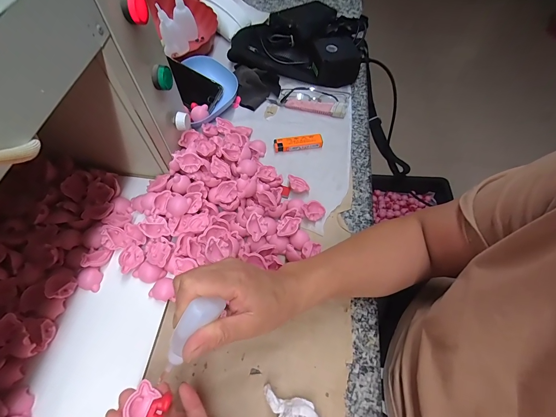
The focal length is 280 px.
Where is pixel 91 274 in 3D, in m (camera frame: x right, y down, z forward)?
(-0.229, 0.081, 0.344)

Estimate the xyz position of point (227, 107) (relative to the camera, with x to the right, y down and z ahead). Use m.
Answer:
(-0.092, -0.186, 0.515)

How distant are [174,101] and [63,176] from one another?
190 millimetres

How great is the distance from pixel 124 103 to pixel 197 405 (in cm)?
31.5

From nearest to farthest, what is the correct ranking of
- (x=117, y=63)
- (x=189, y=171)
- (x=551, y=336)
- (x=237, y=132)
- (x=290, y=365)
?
1. (x=551, y=336)
2. (x=117, y=63)
3. (x=290, y=365)
4. (x=189, y=171)
5. (x=237, y=132)

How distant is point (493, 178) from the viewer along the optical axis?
0.948 ft

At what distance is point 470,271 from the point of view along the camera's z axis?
0.262 metres

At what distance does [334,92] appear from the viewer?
20.71 inches

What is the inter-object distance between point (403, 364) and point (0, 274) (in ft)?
1.549

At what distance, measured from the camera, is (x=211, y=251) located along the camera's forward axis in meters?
0.348

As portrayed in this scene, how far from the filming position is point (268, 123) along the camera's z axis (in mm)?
506

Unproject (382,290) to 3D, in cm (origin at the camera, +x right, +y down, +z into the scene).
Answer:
(12.4, 9.8, 33.4)

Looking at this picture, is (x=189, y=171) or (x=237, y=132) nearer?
(x=189, y=171)

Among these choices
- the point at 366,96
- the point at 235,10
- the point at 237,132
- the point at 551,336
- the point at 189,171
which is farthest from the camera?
the point at 235,10

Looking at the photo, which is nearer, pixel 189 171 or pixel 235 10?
pixel 189 171

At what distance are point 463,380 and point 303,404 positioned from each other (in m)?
0.150

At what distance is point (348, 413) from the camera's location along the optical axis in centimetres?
29.8

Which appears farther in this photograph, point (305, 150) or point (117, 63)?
point (305, 150)

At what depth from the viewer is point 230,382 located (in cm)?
31.0

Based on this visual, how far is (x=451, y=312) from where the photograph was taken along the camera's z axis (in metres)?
0.264

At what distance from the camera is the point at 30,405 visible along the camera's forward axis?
286 mm

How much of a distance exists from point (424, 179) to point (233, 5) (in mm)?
955

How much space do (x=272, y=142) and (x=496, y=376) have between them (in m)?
0.406
